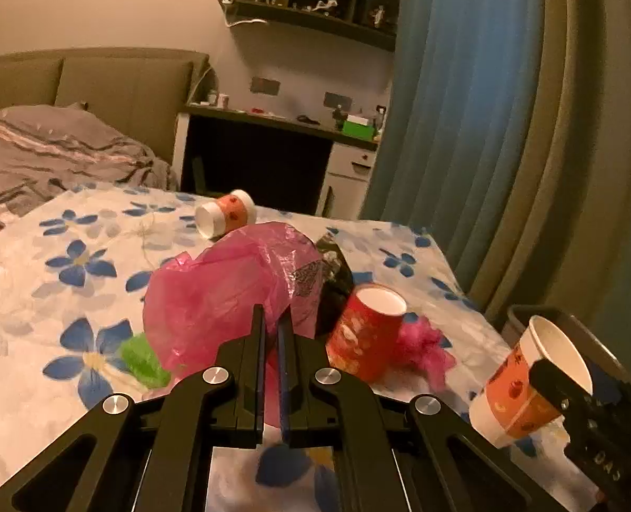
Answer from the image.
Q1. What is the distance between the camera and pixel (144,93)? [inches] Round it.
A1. 56 inches.

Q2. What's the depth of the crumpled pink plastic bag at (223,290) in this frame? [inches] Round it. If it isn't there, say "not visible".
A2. 5 inches.

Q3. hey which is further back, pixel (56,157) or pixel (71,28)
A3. Pixel (71,28).

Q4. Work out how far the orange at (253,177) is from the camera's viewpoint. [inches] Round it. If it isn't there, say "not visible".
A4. not visible

